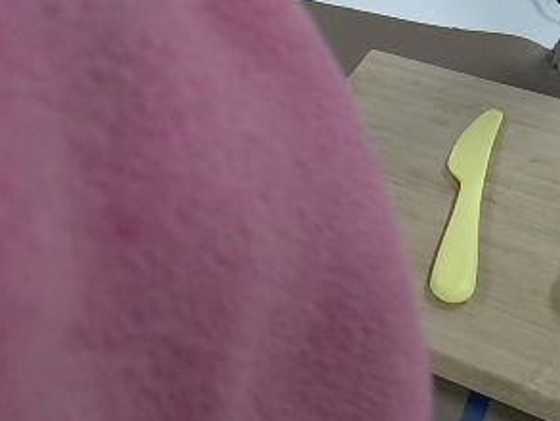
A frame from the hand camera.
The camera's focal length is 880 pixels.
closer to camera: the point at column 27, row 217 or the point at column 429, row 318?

The point at column 27, row 217.

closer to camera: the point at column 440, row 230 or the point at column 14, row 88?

The point at column 14, row 88.

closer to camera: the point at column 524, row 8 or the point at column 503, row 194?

The point at column 503, row 194.

